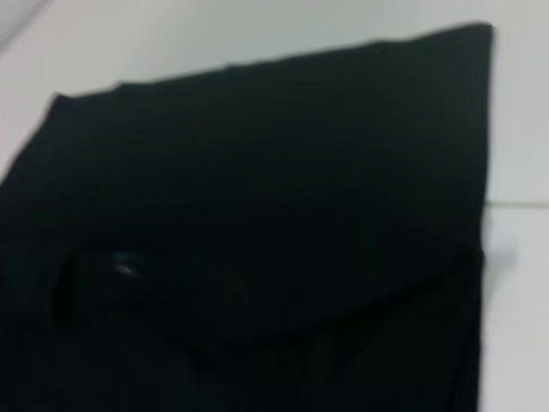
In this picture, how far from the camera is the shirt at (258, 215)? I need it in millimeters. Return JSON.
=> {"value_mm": 421}
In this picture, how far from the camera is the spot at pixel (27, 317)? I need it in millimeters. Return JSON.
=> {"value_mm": 442}
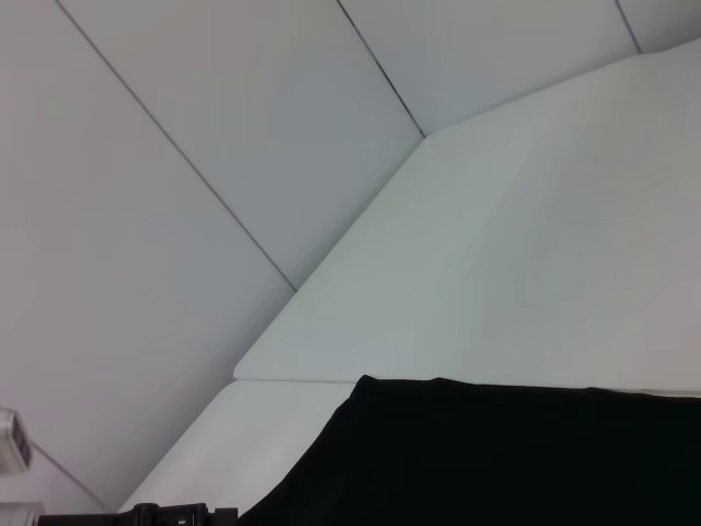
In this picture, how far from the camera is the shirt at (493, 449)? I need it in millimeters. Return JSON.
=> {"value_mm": 483}
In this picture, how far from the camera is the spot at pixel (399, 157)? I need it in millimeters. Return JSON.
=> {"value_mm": 1137}
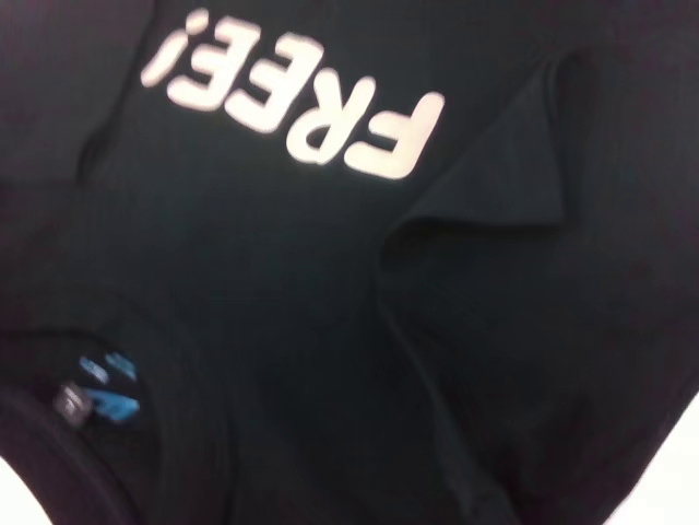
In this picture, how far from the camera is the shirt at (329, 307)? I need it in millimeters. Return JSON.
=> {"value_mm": 285}
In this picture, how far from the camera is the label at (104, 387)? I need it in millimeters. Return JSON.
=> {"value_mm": 299}
